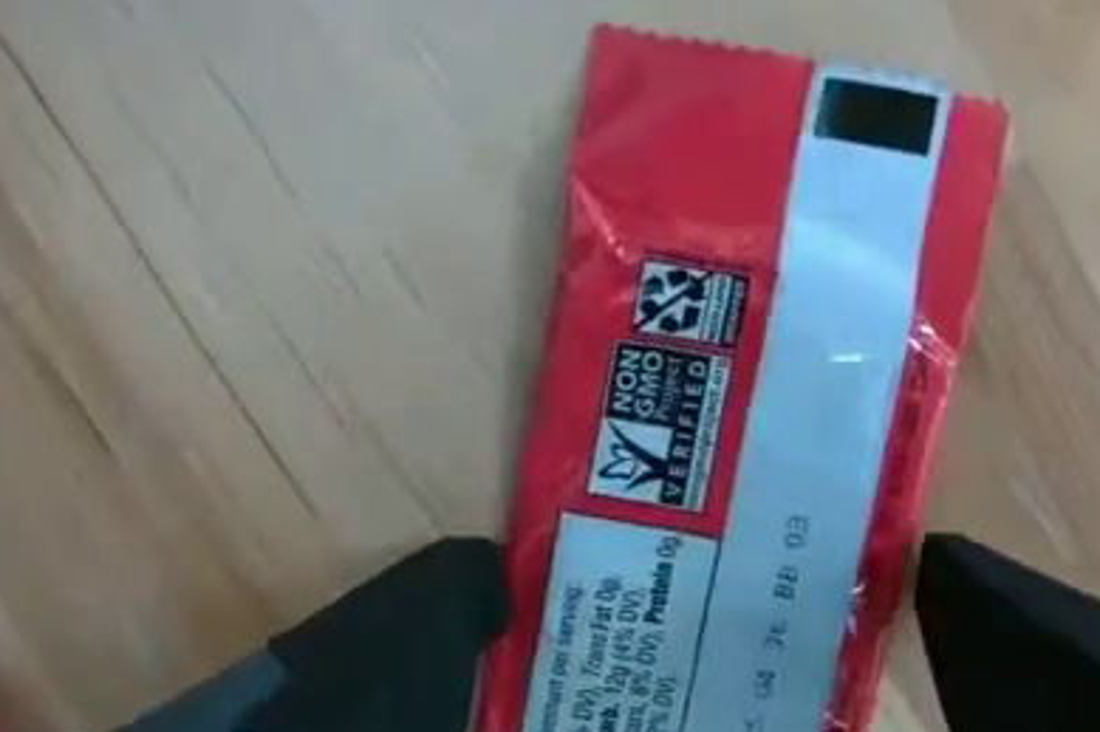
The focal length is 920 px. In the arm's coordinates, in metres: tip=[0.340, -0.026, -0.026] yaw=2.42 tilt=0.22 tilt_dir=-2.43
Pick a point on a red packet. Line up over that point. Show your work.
Red packet: at (784, 176)
Going straight down, the gripper lands at: (717, 577)
Gap right in the picture ≈ 0.005 m
Gap up in the picture ≈ 0.046 m
Picture right, in the arm's axes = (cos(yaw), sin(yaw)) = (cos(2.42), sin(2.42)) = (-0.751, 0.661)
Picture up, in the arm's axes = (-sin(yaw), cos(yaw)) = (-0.661, -0.751)
Move = gap right · picture right + gap up · picture up = 0.005 · (-0.751, 0.661) + 0.046 · (-0.661, -0.751) = (-0.034, -0.031) m
New position = tip + move = (0.340, -0.026) + (-0.034, -0.031) = (0.306, -0.057) m
Distance to move = √((-0.034)² + (-0.031)²) = 0.046 m
Lined up before the move (within 0.02 m)? 0.046 ≥ 0.02, so no
